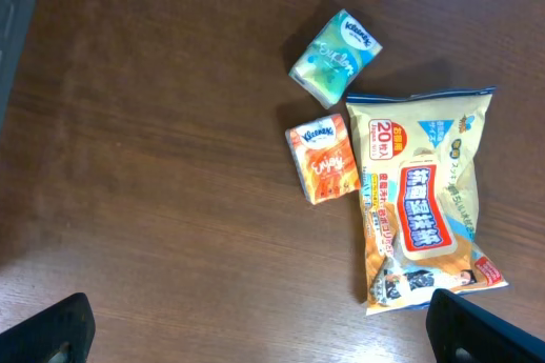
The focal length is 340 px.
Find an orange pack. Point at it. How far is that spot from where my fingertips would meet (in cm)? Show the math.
Where the fingertips would meet: at (260, 310), depth: about 9.5 cm
Orange pack: at (319, 142), depth: about 31.1 cm
Forward = object depth - fingertip depth = 31.1 - 9.5 = 21.6 cm
Right of the fingertips: about 5.1 cm
Down from the fingertips: about -7.6 cm
Total distance = sqrt(forward^2 + right^2 + down^2) = sqrt(21.6^2 + 5.1^2 + (-7.6)^2) = 23.5 cm
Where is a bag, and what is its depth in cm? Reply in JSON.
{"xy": [417, 133], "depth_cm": 31.9}
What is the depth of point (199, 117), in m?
0.329
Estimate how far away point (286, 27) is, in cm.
33.2
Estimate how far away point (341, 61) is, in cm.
30.8
